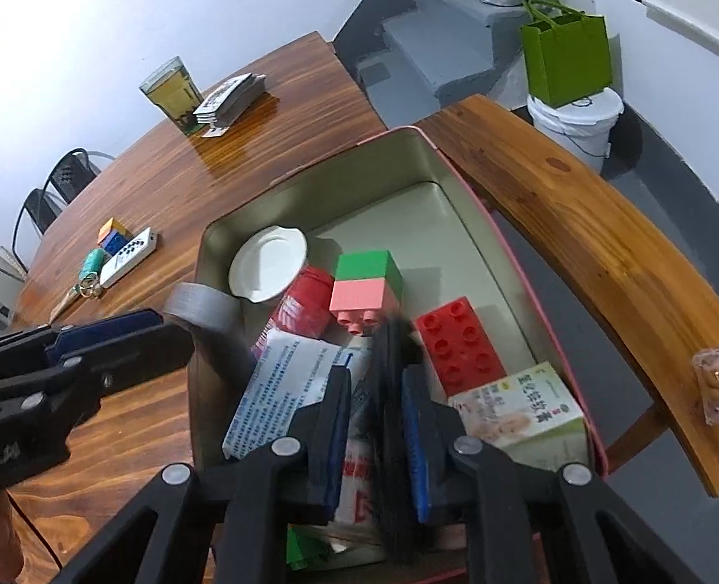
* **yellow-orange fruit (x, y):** Not visible.
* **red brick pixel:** x=461, y=348
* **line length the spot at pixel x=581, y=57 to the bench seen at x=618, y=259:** 71.2 cm.
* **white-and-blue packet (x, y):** x=287, y=383
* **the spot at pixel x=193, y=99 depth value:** 51.0 cm.
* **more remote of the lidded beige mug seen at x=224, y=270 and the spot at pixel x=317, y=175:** Not in view.
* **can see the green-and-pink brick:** Yes.
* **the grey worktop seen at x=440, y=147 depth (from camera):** No grey worktop visible.
